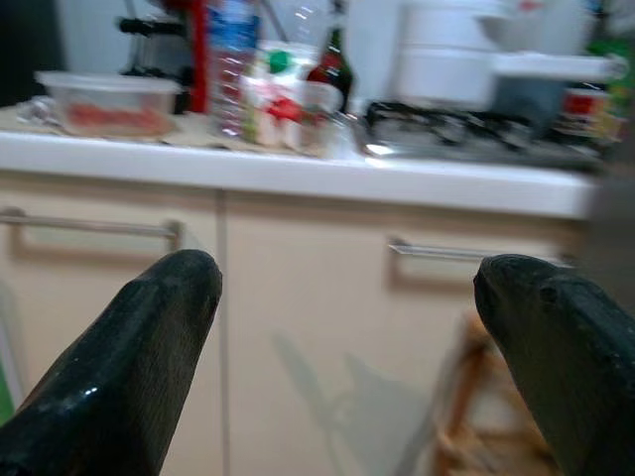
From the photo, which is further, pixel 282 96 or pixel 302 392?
pixel 302 392

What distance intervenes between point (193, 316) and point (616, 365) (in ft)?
0.244

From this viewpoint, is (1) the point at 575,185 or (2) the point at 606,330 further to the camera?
(1) the point at 575,185

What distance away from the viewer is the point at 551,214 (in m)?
0.409

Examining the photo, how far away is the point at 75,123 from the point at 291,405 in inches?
16.71

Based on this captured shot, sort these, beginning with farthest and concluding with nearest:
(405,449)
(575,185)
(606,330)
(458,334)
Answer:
(405,449) > (458,334) > (575,185) > (606,330)

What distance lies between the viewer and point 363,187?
40.7 centimetres

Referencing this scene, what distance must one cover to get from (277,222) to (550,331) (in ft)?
1.233

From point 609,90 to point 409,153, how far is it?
0.482 m

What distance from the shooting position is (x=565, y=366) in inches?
2.71

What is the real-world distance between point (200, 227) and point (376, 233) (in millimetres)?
193

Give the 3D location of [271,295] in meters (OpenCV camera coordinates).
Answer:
(-0.054, 0.073, 0.471)

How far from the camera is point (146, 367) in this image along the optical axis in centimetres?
6.2

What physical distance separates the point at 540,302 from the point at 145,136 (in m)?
0.454

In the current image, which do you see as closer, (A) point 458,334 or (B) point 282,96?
(B) point 282,96

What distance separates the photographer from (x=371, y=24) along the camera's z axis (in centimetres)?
85.3

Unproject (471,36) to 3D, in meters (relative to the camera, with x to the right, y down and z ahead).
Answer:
(0.252, -0.320, 0.650)

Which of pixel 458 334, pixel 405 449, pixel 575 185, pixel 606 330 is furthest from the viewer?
pixel 405 449

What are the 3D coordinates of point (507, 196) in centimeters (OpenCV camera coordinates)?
(19.3, -3.6, 40.5)

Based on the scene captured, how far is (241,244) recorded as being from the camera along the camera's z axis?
0.449m

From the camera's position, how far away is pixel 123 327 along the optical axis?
6.3 centimetres

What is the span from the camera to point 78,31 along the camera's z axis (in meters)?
0.885

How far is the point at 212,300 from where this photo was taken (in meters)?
0.097
